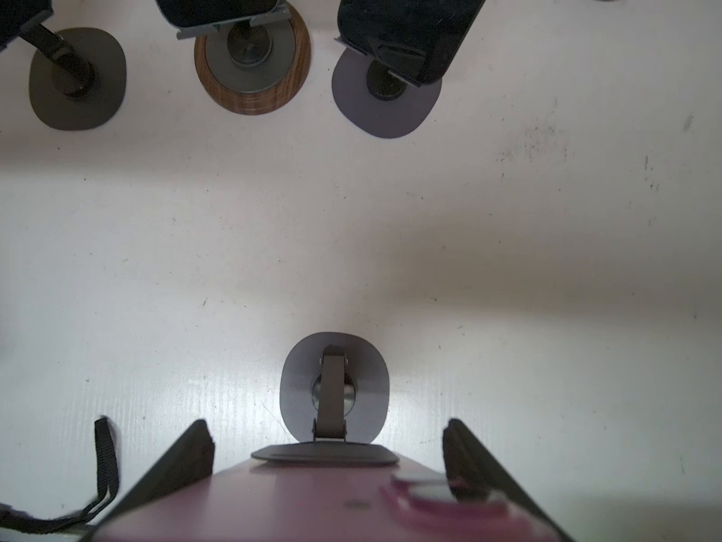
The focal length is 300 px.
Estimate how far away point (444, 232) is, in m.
0.24
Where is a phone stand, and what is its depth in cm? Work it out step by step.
Position in the image: (252, 53)
Edges: (198, 77), (310, 46)
Apparent size = √((310 - 198)² + (77 - 46)²) = 116 px
Real size ≈ 9.4 cm
Depth = focal length × real size / apparent size = 300 × 9.4 / 116 = 24.3 cm
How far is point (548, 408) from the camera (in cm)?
22.6
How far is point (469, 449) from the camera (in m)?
0.08
